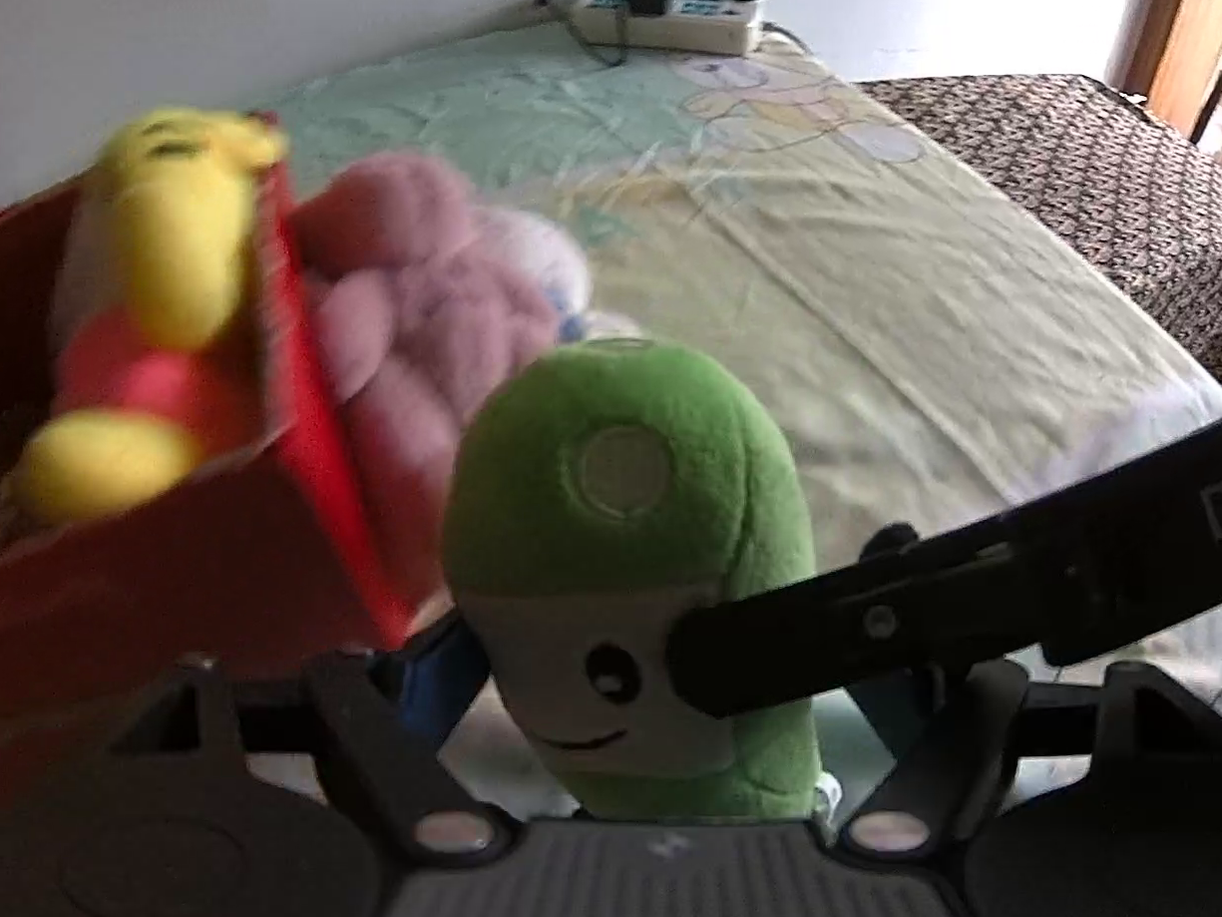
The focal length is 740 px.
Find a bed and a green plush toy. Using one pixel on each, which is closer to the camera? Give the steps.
Bed: at (852, 251), depth ≈ 41.3 cm
Green plush toy: at (642, 571), depth ≈ 11.3 cm
Depths: 11.3 < 41.3
Answer: green plush toy
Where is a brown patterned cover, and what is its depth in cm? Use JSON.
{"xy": [1101, 172], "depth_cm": 80.3}
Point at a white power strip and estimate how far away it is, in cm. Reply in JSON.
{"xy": [672, 17], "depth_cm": 57.5}
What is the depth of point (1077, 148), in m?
0.84
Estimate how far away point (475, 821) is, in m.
0.06
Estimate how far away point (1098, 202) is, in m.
0.75
